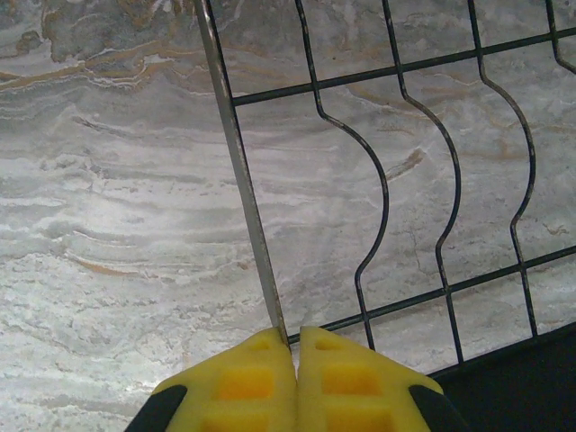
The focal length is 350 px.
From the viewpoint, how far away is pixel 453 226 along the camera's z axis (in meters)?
0.168

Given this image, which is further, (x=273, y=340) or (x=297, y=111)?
(x=297, y=111)

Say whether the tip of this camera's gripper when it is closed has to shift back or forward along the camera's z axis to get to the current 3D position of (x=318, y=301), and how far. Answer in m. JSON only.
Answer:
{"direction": "forward", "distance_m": 0.066}

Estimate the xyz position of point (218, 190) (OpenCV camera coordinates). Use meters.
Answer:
(-0.031, -0.011, 0.148)

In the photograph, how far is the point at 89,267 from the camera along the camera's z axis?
0.462 ft

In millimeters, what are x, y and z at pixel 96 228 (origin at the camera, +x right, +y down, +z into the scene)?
(-78, 5, 141)

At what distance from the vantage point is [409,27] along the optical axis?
15.9 centimetres

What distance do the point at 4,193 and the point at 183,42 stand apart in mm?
91

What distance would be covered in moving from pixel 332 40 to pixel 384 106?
0.037m

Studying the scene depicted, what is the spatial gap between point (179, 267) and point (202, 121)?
6.1 cm

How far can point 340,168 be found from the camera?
0.157 meters

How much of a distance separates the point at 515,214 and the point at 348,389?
0.481 ft

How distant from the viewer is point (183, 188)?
0.478 feet

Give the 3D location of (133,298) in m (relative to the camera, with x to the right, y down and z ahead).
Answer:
(-0.065, 0.034, 0.145)

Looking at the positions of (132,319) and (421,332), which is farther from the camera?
(421,332)

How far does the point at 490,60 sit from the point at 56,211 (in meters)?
0.203

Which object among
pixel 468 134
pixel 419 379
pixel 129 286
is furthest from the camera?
pixel 468 134

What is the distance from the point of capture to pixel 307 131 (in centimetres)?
15.4

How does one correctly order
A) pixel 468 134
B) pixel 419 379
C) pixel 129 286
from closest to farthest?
pixel 419 379
pixel 129 286
pixel 468 134

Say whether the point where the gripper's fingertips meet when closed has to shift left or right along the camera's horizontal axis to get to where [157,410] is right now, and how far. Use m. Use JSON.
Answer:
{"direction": "left", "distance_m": 0.023}

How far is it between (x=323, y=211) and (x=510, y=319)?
4.43 inches

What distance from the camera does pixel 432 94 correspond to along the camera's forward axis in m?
0.163

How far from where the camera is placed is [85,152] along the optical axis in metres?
0.138

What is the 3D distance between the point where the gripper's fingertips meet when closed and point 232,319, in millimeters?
66

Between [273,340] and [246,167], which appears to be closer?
[273,340]

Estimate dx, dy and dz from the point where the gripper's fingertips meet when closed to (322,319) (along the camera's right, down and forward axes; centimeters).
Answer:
(1.2, 1.1, 6.6)

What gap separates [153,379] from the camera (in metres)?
0.148
